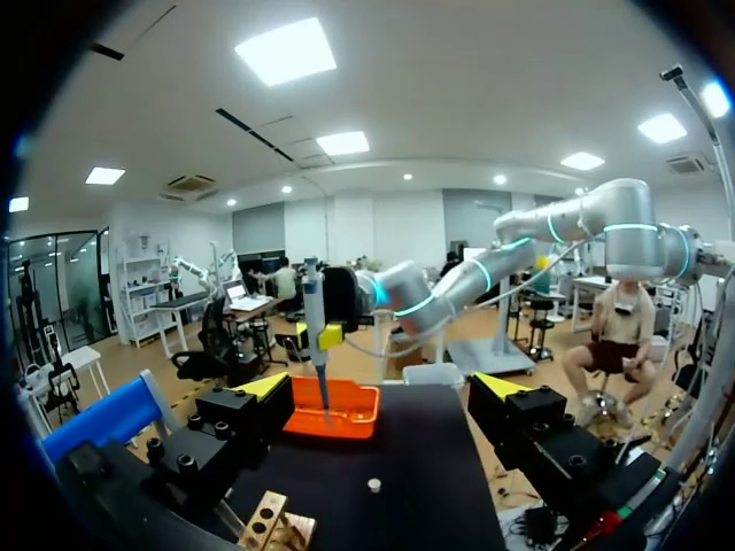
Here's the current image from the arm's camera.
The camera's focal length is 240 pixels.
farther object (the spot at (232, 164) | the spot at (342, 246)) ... The spot at (342, 246)
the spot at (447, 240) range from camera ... 519 cm
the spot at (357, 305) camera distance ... 41 cm
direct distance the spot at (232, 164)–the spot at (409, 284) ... 360 cm
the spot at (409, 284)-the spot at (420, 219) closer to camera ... The spot at (409, 284)
